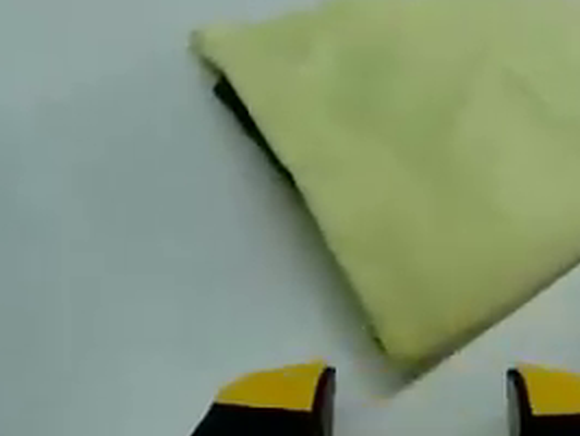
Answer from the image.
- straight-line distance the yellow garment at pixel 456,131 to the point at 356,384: 0.133 m.
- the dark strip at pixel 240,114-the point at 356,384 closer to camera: The point at 356,384.
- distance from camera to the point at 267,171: 0.196 m.
